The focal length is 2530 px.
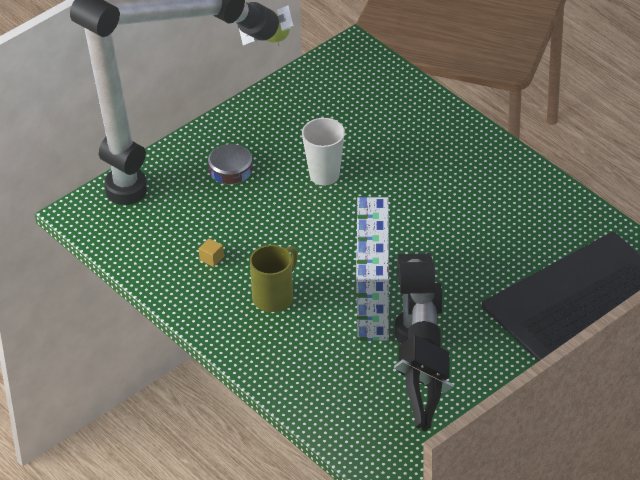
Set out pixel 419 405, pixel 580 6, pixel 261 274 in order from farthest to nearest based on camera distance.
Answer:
1. pixel 580 6
2. pixel 261 274
3. pixel 419 405

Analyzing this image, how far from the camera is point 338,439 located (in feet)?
14.479

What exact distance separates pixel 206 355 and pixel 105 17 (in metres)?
0.632

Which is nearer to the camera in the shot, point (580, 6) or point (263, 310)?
point (263, 310)

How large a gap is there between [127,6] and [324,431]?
0.847 metres

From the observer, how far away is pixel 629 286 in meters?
4.640

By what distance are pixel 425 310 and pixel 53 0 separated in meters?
2.586

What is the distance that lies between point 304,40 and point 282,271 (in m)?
2.084

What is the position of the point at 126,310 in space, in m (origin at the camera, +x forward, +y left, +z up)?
(5.527, 0.422, -0.154)

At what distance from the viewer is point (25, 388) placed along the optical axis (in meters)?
5.430

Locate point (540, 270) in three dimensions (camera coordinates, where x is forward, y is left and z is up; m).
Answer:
(4.676, -0.407, -0.056)

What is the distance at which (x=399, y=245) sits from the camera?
186.92 inches

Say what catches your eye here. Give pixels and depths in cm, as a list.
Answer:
- mug (272, 277): 457.0 cm
- block (211, 252): 470.1 cm

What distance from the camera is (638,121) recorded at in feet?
20.736

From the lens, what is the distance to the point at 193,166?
4.915 meters

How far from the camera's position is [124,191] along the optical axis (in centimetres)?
481.9

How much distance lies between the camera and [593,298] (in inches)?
181.90

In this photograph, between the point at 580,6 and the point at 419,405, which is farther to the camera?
the point at 580,6
